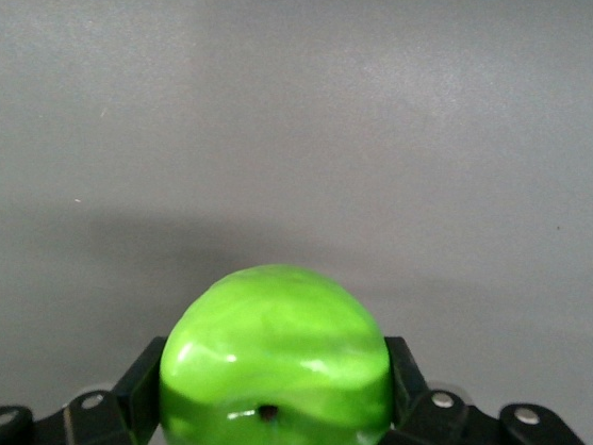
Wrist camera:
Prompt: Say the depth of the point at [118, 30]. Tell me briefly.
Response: The estimated depth of the point at [118, 30] from the camera is 10.7 inches.

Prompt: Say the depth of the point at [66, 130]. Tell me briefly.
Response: The estimated depth of the point at [66, 130] from the camera is 11.2 inches.

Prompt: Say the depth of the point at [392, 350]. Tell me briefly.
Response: The estimated depth of the point at [392, 350] from the camera is 5.5 inches.

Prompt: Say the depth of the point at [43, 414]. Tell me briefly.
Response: The estimated depth of the point at [43, 414] from the camera is 12.8 inches.

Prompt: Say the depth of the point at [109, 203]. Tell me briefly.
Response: The estimated depth of the point at [109, 203] from the camera is 11.5 inches.

